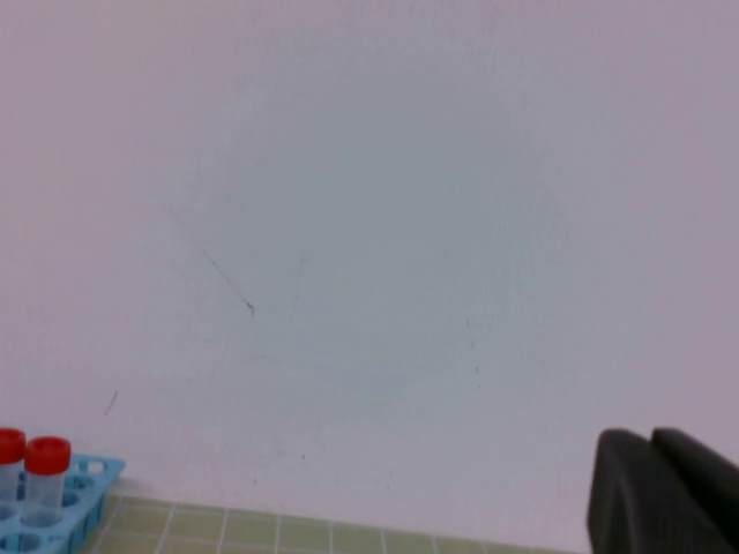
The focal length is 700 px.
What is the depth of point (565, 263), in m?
0.645
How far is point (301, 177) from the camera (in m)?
0.615
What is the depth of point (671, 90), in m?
0.625
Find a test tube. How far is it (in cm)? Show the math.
Location: (47, 453)
Edges: (45, 526), (48, 437)
Span in pixels = sqrt((48 - 45)**2 + (526 - 437)**2) = 89 px
Physical span ~ 6.2 cm
Distance = focal length * physical span / span in pixels = 700 * 6.2 / 89 = 48.8 cm
